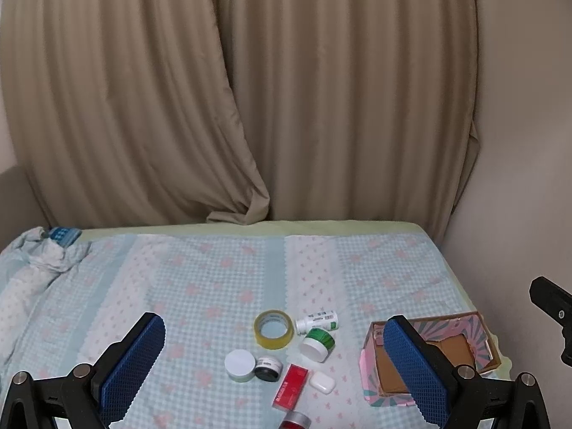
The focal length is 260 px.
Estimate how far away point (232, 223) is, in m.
1.016
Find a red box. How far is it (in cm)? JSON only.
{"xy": [292, 385], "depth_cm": 49.0}
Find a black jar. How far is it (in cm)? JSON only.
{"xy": [268, 368], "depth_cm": 51.6}
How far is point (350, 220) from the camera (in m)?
1.097
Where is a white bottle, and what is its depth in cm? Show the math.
Pixel: (317, 320)
Endpoints: (295, 325), (338, 319)
Size in pixels = sqrt((338 - 295)**2 + (325 - 319)**2) = 43 px
Real size ~ 10.6 cm
Distance from the camera = focal length * real size / size in pixels = 260 * 10.6 / 43 = 64.1 cm
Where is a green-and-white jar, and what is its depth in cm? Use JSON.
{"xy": [317, 344], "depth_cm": 55.2}
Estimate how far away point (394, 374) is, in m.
0.502
